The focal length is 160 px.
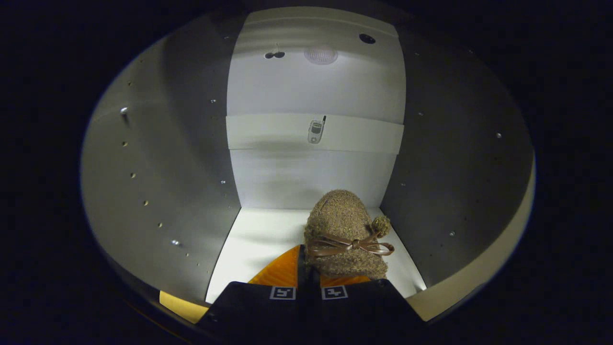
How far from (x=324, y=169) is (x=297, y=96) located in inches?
6.44

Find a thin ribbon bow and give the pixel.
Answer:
(352, 247)

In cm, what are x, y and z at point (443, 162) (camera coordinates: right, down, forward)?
(18.9, -2.7, 16.1)

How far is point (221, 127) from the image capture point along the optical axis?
0.23 m

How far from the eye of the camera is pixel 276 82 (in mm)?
213

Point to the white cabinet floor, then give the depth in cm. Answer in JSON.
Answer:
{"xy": [254, 239], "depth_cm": 25.1}

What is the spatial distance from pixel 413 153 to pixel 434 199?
0.10 m

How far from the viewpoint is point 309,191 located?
32.4 cm

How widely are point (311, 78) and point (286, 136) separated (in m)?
0.13

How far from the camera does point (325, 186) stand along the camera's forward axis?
32.0 centimetres

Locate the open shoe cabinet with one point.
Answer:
(158, 158)

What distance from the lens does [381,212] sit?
0.34 m

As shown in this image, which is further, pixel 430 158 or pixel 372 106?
pixel 372 106

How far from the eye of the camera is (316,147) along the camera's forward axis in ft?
0.90

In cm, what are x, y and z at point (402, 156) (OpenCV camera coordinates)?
(18.1, -5.0, 26.8)

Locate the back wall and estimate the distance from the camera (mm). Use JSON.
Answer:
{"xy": [311, 177], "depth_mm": 307}

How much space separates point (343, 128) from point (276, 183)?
177mm

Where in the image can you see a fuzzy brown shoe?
(342, 224)

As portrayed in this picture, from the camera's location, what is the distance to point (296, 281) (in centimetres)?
7.8

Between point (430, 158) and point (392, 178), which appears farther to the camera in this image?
point (392, 178)

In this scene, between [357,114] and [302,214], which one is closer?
[357,114]

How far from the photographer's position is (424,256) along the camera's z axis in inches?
6.81
